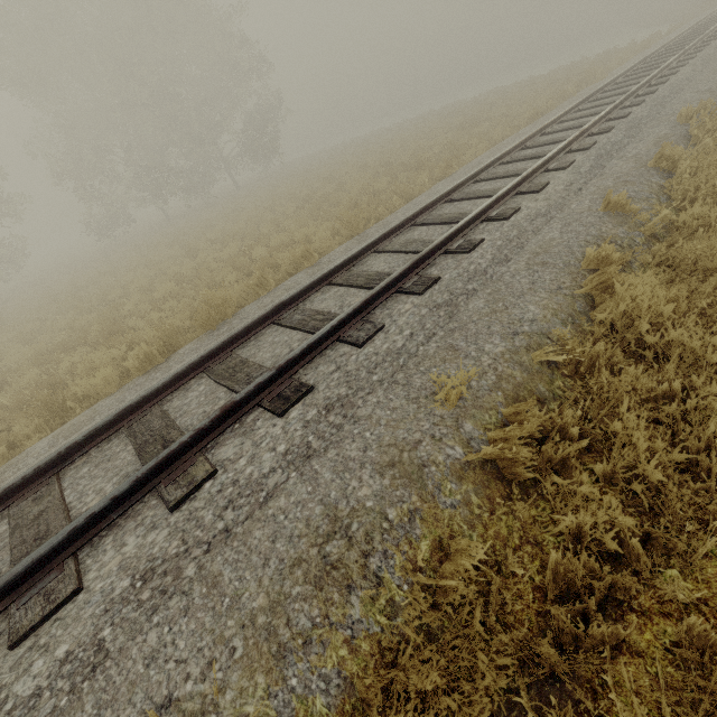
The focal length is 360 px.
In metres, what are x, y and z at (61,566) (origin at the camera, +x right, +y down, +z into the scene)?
(-2.41, 1.68, 2.91)

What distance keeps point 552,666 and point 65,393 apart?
8.08m

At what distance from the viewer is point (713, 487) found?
237 cm

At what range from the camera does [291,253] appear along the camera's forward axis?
8680 millimetres

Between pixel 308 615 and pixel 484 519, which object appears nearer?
pixel 308 615

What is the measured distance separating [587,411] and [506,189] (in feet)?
16.2

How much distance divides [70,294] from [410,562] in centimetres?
1841

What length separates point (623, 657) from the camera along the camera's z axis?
2.02 meters

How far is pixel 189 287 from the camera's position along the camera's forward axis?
1088cm

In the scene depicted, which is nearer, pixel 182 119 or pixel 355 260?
pixel 355 260

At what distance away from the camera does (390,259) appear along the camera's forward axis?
6.23 metres

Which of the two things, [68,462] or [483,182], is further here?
[483,182]

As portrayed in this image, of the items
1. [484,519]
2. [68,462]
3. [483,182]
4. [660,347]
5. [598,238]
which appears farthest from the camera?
[483,182]

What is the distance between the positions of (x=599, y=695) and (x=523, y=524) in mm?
947

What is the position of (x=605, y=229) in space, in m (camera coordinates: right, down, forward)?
(3.47, -1.82, 5.04)

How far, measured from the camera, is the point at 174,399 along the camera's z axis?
15.4 feet

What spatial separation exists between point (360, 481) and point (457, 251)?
3.94 m

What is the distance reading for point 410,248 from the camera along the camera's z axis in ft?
20.3

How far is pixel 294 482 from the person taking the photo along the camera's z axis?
3.12m

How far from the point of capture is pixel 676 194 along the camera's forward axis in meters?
5.43

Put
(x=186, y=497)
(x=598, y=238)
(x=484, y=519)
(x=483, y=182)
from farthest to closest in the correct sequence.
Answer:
(x=483, y=182) → (x=598, y=238) → (x=186, y=497) → (x=484, y=519)
